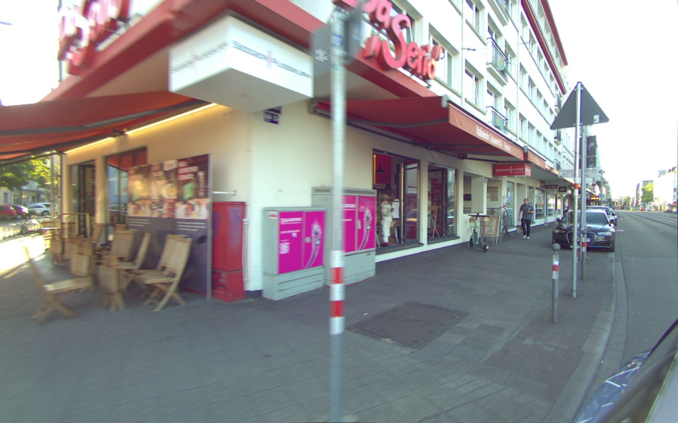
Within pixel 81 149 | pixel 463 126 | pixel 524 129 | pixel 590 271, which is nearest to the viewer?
pixel 463 126

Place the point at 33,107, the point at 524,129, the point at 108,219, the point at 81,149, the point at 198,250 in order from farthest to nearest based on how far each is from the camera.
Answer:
the point at 524,129, the point at 81,149, the point at 108,219, the point at 198,250, the point at 33,107

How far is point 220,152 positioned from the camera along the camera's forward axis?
594 cm

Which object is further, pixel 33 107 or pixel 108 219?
pixel 108 219

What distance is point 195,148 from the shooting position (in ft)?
21.1

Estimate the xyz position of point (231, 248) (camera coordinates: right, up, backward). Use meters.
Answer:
(-1.53, -0.59, -5.22)

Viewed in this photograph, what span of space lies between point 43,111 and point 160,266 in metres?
2.66

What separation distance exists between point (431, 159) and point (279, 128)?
19.7ft

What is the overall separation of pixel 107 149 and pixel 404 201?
7931 millimetres

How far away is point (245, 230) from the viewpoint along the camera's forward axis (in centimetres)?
540

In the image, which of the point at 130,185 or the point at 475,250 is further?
the point at 475,250

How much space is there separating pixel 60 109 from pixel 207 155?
1829 millimetres

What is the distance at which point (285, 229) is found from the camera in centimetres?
542

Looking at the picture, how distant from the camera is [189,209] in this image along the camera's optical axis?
5.68 metres

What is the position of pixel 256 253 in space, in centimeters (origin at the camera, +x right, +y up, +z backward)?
(-121, -69, -544)

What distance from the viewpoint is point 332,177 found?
6870mm

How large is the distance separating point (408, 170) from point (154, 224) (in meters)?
6.82

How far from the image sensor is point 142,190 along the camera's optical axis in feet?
22.6

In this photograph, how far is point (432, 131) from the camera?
8245 mm

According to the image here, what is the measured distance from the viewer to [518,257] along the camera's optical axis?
1004 centimetres

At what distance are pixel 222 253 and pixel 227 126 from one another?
2.02m

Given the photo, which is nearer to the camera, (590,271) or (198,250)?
(198,250)

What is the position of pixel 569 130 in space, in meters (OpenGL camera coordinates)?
(26.48, 8.36, -39.44)
